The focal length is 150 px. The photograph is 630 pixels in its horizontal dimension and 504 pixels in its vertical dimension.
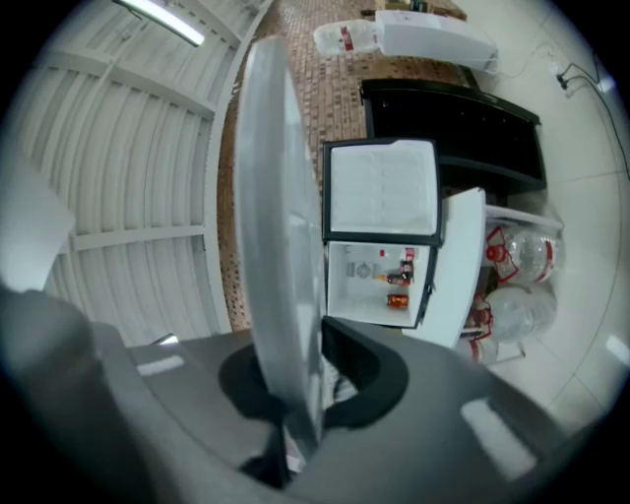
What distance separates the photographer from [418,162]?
41.6cm

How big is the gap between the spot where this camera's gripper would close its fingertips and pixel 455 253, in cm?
54.4

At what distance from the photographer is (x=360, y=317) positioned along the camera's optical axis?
25.37 inches

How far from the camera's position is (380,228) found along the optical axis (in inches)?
19.67

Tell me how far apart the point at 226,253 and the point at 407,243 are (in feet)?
4.72

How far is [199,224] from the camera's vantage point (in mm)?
1413

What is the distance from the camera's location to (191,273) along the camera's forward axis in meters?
1.41

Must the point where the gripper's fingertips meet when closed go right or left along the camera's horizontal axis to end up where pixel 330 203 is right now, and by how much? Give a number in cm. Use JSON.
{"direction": "right", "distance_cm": 5.6}

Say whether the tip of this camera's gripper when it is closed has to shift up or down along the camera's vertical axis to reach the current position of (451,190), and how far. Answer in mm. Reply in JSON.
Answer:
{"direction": "up", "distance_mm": 390}

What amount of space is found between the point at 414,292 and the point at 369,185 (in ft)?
1.67

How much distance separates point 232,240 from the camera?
1.24m

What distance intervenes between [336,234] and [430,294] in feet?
1.55

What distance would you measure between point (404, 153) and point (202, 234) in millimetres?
1823

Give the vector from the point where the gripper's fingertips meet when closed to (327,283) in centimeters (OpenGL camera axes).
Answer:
(5.1, -9.6, -53.0)

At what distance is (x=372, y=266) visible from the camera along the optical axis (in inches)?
30.06

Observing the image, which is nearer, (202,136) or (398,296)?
(398,296)

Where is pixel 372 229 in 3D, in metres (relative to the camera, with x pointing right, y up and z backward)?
(0.198, 0.068, -0.509)

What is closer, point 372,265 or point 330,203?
point 330,203

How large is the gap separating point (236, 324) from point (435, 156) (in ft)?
6.62

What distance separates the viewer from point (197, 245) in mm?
1473

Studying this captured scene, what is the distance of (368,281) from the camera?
2.558 ft

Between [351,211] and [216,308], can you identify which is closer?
[351,211]

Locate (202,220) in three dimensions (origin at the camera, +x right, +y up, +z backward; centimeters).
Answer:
(-133.8, 33.6, -146.2)

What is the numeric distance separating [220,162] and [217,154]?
4.89 inches

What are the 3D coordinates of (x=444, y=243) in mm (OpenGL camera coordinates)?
(464, 19, -444)

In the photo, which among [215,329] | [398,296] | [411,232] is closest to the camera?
[411,232]

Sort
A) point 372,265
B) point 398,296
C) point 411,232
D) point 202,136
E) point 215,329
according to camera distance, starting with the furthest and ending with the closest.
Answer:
point 215,329
point 202,136
point 372,265
point 398,296
point 411,232
